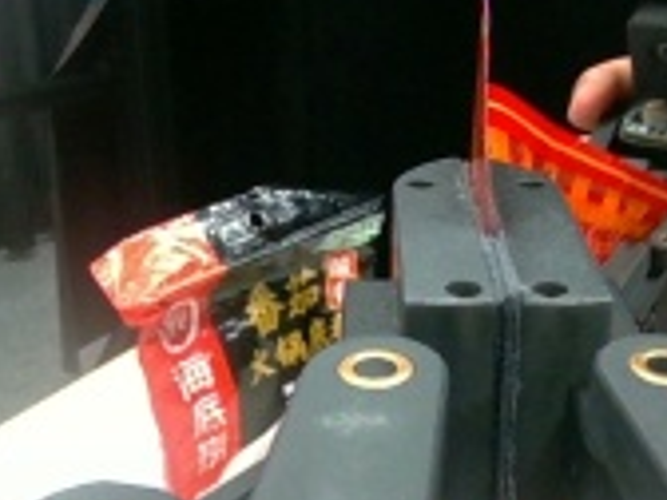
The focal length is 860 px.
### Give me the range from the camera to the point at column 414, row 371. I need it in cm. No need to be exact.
8cm.

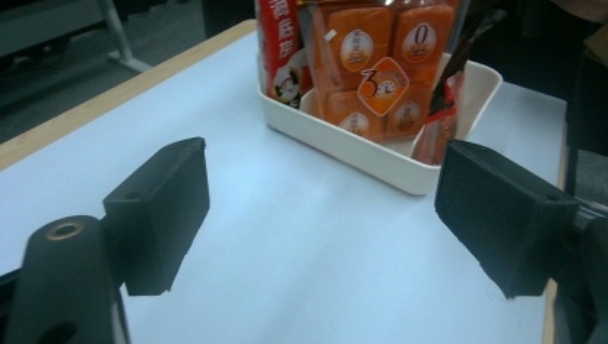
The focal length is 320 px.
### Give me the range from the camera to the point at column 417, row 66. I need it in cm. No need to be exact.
33cm.

